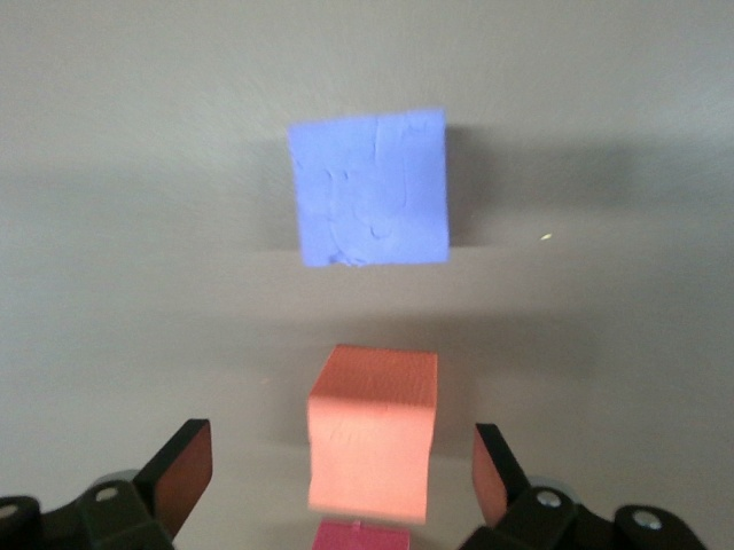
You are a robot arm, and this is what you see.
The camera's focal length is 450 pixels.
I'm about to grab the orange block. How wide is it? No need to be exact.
The orange block is roughly 6 cm across.
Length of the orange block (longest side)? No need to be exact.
At full length, the orange block measures close to 9 cm.
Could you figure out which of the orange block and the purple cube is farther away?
Looking at the orange block and the purple cube, the one further back is the orange block.
